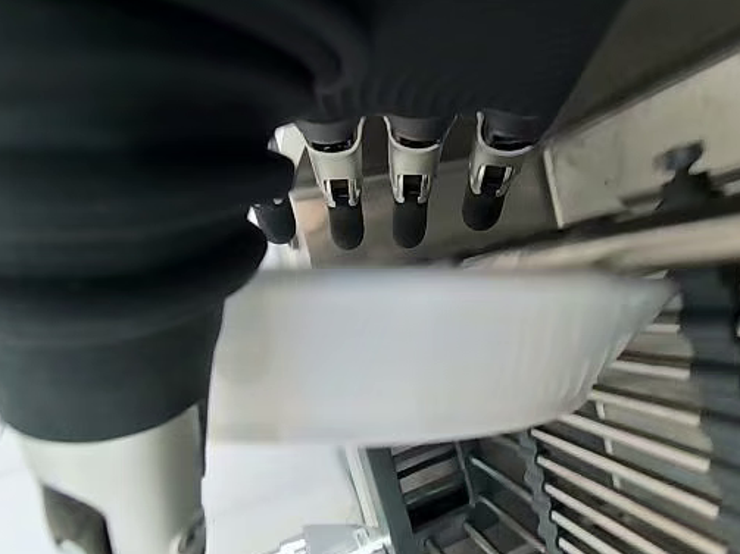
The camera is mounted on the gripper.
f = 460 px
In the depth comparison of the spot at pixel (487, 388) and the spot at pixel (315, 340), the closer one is the spot at pixel (315, 340).
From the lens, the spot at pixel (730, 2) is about 11.0 centimetres away.
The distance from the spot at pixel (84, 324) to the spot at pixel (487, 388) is 12.3 centimetres.
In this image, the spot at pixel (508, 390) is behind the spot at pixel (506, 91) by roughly 5.9 centimetres.
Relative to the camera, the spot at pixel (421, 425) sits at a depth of 14.5 centimetres.
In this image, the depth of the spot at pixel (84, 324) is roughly 5.2 centimetres.
